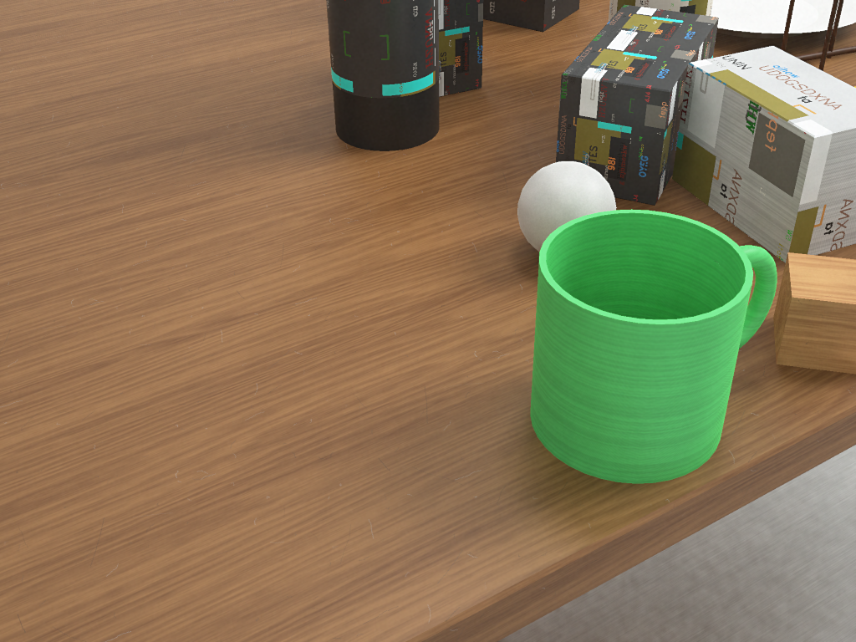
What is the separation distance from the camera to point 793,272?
0.52m

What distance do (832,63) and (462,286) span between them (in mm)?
443

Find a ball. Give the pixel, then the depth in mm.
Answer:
[561, 199], 573 mm

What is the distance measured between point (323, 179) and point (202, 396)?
22.9 cm

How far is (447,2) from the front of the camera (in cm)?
76.0

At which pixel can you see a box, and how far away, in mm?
(771, 149), 588 mm

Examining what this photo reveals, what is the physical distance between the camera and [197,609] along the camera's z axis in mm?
408

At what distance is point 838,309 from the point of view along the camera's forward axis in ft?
1.65

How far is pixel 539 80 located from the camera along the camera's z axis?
0.82 meters

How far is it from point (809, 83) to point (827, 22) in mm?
328

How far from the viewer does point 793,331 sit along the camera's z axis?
0.51 metres

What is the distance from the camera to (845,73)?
0.83 meters

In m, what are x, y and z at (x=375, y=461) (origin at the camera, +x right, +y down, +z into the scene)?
(-0.024, 0.064, 0.475)

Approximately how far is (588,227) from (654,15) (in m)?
0.30

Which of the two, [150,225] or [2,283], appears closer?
[2,283]

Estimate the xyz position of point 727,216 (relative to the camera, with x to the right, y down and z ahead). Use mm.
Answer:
(186, -65, 642)

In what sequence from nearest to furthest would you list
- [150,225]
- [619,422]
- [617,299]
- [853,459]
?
[619,422]
[617,299]
[150,225]
[853,459]

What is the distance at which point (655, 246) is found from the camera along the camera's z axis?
19.18 inches

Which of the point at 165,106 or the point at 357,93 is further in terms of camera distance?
the point at 165,106
